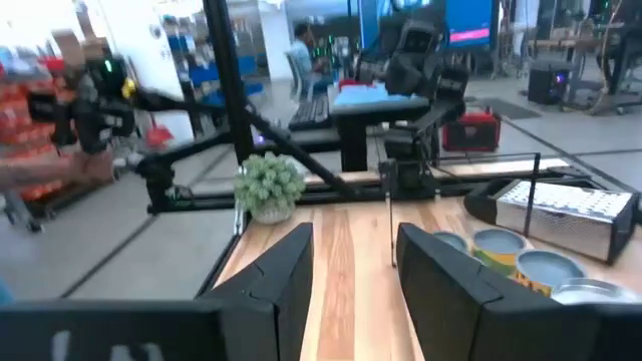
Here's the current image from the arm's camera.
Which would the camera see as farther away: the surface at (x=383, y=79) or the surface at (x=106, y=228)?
the surface at (x=106, y=228)
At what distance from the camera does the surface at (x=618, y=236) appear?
approx. 19.1 in
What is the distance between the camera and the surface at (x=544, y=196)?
approx. 22.3 in
